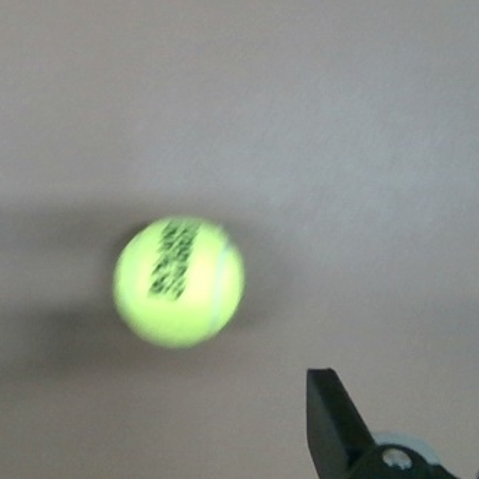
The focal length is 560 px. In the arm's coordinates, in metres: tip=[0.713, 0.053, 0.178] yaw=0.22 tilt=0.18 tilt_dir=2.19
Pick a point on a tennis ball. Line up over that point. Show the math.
Tennis ball: pixel (178, 278)
Going straight down, the gripper lands at: (178, 310)
Error right in the image ≈ 0.001 m
Error up in the image ≈ 0.016 m
Image right, in the arm's axes = (cos(yaw), sin(yaw)) = (cos(0.22), sin(0.22)) = (0.976, 0.218)
Image up, in the arm's axes = (-sin(yaw), cos(yaw)) = (-0.218, 0.976)
Move = error right × image right + error up × image up = 0.001 × (0.976, 0.218) + 0.016 × (-0.218, 0.976) = (-0.003, 0.016) m
Goal = tip + move = (0.713, 0.053) + (-0.003, 0.016) = (0.710, 0.069) m
Length of the move = √((-0.003)² + 0.016²) = 0.016 m
Lined up before moving (within 0.02 m)? 0.016 < 0.02, so yes
